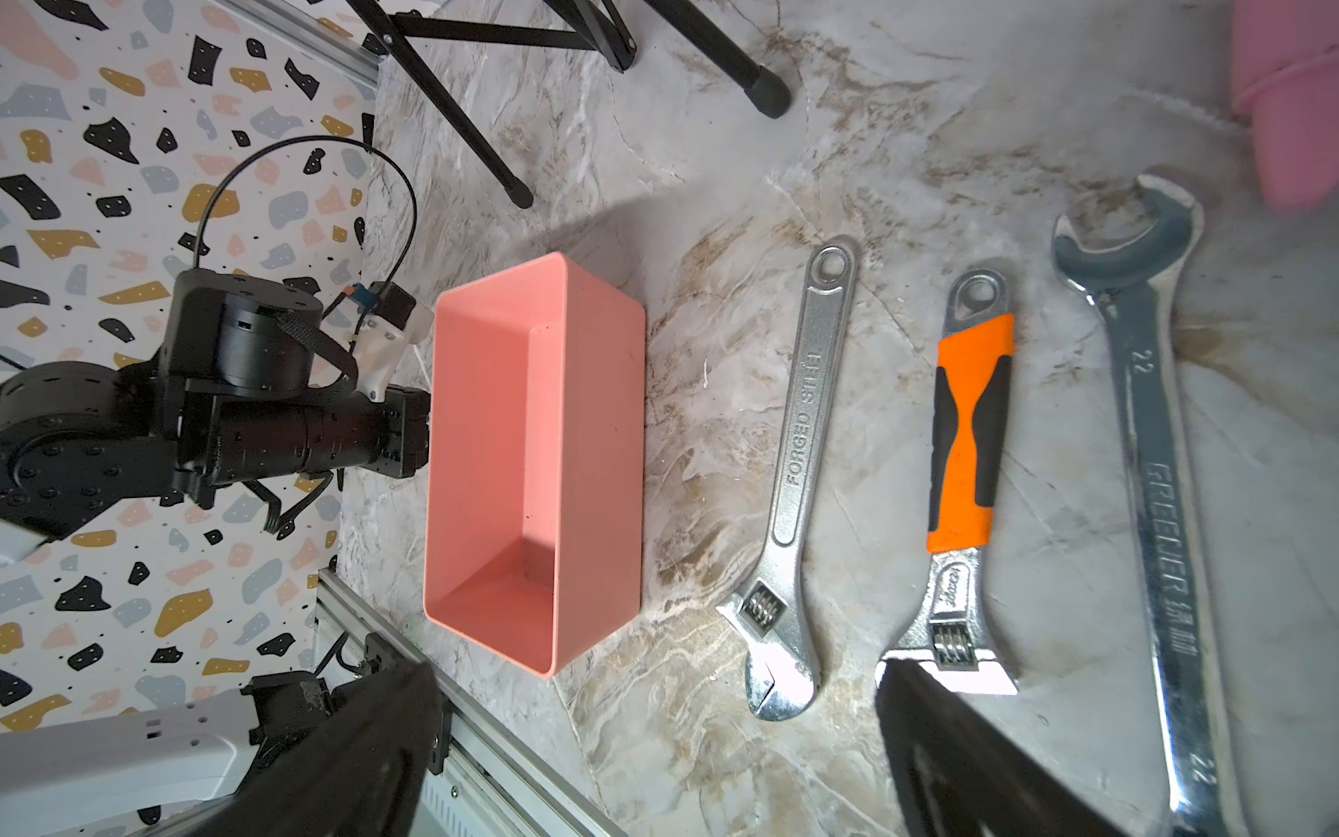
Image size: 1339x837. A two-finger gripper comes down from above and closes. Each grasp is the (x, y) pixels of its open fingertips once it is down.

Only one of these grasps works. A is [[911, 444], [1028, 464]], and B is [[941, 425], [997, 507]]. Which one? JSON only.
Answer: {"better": "A", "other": "too_narrow"}

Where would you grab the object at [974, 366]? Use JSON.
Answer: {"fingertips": [[907, 468], [1033, 481]]}

